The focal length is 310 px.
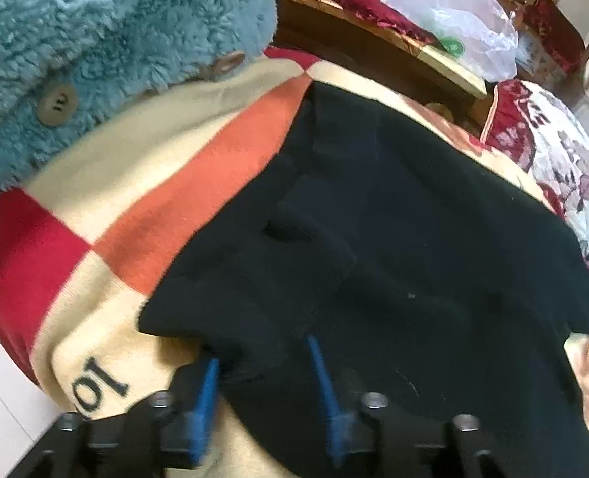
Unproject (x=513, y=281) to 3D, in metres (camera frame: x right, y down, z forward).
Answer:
(0.156, 0.025, 0.181)

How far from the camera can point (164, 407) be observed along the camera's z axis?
0.234 ft

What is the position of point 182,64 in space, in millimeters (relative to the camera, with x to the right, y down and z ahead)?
(-66, -111, 164)

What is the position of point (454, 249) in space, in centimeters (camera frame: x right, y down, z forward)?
(10.6, 0.5, 18.7)

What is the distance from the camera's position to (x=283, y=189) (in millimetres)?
182

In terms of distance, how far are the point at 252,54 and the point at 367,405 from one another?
0.240 m

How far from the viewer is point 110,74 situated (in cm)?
14.0

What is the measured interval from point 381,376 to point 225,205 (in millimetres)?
120

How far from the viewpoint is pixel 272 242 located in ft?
0.505

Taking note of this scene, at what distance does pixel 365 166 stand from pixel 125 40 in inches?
6.90

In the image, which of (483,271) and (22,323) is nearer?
(22,323)

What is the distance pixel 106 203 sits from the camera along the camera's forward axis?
0.139m

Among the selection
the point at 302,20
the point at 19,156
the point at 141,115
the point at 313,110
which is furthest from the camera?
the point at 302,20

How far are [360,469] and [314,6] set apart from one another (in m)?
0.767

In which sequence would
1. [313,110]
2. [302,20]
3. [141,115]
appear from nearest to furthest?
1. [141,115]
2. [313,110]
3. [302,20]

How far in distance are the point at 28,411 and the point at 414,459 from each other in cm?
65.1

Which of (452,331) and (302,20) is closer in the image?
(452,331)

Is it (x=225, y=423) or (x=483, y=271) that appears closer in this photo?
(x=225, y=423)

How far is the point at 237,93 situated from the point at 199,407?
22.6 cm

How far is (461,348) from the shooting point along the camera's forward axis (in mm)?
149

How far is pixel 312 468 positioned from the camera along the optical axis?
10.2 centimetres

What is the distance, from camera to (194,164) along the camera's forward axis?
0.179 metres

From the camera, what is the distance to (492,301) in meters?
0.170
